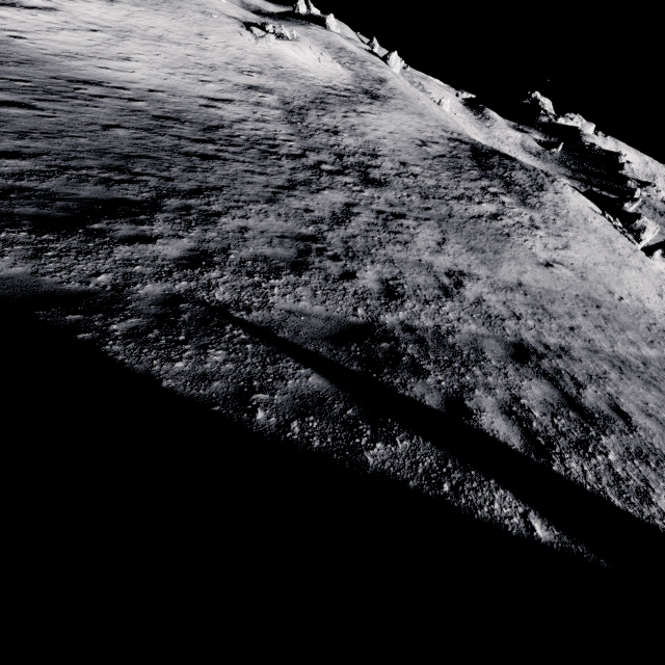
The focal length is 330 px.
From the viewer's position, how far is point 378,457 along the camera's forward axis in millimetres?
3119

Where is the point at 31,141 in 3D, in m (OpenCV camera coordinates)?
(-7.70, -4.88, 8.51)

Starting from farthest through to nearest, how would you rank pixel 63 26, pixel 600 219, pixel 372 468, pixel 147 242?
1. pixel 600 219
2. pixel 63 26
3. pixel 147 242
4. pixel 372 468

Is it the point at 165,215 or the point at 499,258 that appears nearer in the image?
the point at 165,215

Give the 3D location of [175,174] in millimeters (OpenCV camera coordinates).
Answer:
(-4520, -4550, 9547)

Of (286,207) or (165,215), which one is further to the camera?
(286,207)

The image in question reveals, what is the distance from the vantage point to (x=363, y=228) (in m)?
11.0

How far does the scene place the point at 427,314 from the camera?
7.29 metres

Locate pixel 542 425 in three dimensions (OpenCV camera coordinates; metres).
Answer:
(2.97, 1.31, 4.70)

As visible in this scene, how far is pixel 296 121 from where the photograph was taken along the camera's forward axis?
21.6 metres

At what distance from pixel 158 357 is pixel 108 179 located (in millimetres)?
6869

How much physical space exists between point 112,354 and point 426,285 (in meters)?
7.31

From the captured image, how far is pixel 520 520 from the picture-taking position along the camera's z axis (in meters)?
2.97

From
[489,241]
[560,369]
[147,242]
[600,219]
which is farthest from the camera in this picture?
[600,219]

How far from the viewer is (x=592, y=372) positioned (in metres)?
7.55

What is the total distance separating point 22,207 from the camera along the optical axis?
18.6ft

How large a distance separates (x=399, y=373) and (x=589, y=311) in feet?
37.0

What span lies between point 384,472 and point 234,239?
592 cm

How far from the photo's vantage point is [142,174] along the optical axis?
883cm

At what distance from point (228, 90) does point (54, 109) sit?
43.2 feet

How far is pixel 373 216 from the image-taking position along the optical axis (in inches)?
494

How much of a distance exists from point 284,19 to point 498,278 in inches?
2749

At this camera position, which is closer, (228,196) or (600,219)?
(228,196)
